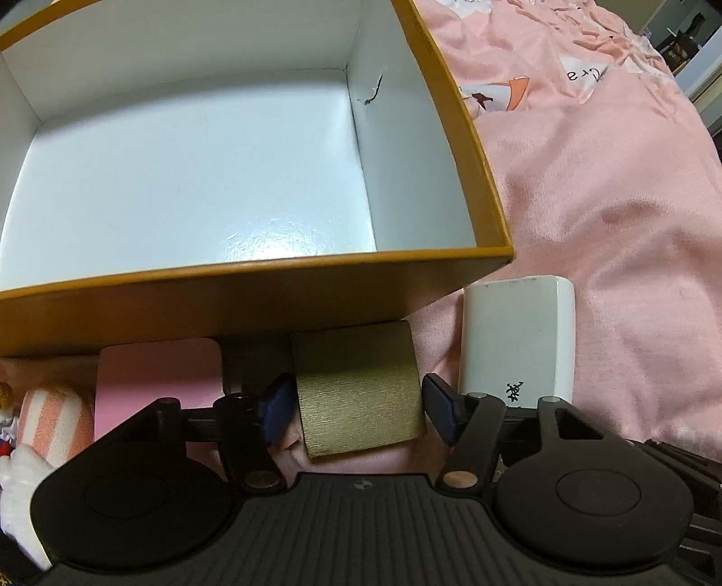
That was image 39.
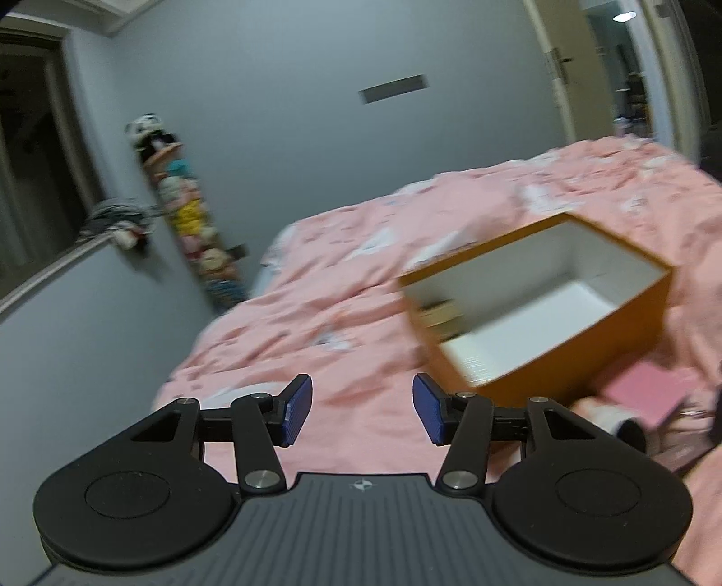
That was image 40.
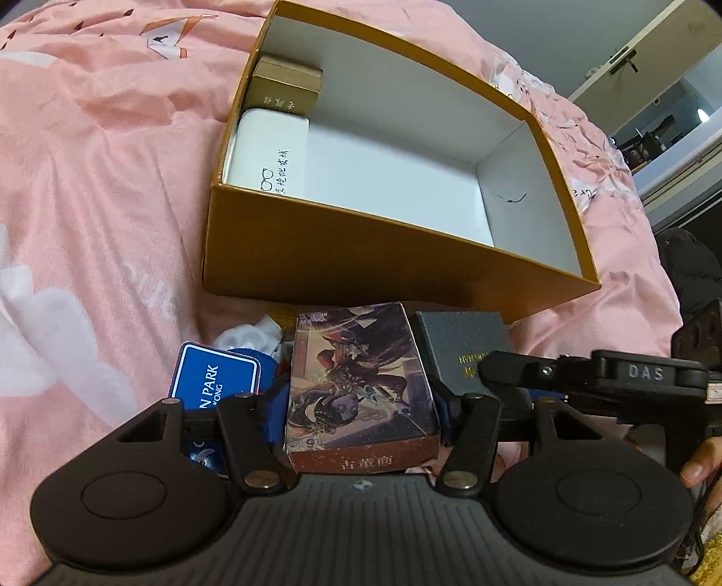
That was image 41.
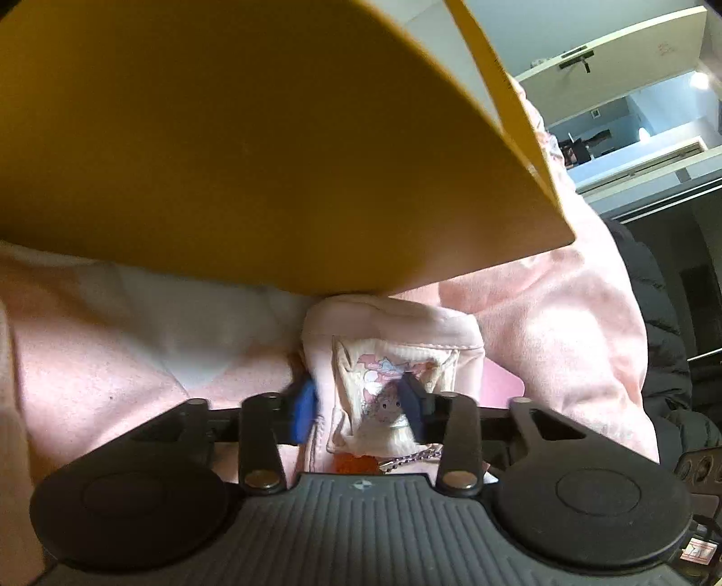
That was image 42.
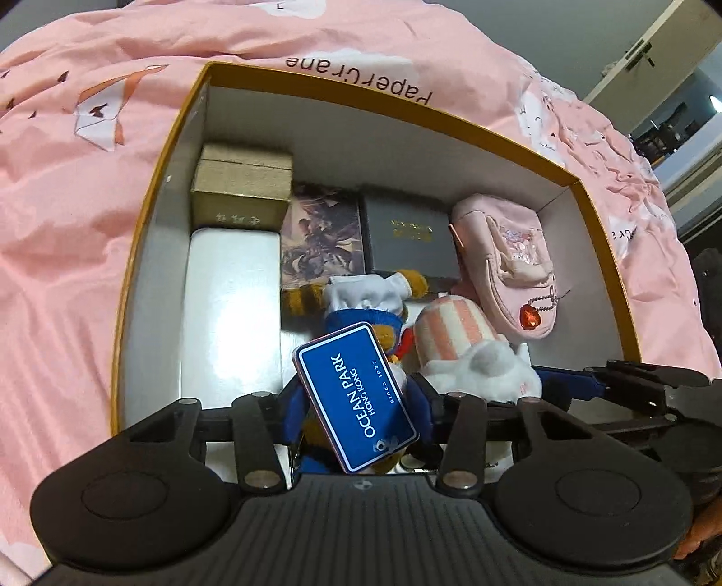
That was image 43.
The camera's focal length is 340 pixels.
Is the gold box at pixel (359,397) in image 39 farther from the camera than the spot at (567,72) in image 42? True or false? false
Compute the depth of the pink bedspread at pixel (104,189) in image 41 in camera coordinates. 158 millimeters
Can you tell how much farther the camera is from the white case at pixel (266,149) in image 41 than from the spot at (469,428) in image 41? 154 millimeters
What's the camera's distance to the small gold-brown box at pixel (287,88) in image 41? 231 millimeters
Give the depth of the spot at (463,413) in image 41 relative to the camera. 100 millimeters
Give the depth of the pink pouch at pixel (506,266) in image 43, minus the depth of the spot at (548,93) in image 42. -1313 millimeters
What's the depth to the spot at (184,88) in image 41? 213 millimeters
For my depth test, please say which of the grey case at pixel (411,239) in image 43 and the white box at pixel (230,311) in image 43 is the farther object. the grey case
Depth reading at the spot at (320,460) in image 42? 137 millimeters
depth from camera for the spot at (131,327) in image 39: 100 millimeters
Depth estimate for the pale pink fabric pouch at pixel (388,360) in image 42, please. 150 millimeters
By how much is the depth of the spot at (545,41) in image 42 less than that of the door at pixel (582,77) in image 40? 237 millimeters
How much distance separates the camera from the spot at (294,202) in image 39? 197 millimeters
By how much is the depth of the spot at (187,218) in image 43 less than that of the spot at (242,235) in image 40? 1943 millimeters
